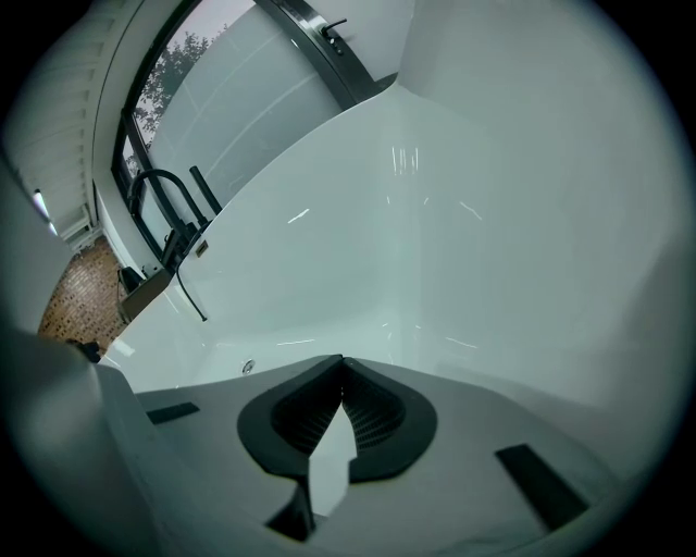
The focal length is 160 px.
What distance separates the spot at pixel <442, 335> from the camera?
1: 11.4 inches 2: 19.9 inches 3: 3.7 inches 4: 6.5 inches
1
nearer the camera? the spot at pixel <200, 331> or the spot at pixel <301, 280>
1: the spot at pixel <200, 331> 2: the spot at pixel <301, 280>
2
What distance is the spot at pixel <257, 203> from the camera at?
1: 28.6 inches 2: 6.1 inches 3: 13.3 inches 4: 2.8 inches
3
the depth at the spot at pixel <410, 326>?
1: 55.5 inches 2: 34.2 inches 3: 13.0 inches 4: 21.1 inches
3
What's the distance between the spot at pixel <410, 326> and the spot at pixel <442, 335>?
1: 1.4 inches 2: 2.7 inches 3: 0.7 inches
2
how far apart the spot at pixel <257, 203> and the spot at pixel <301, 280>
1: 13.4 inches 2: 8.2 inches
2
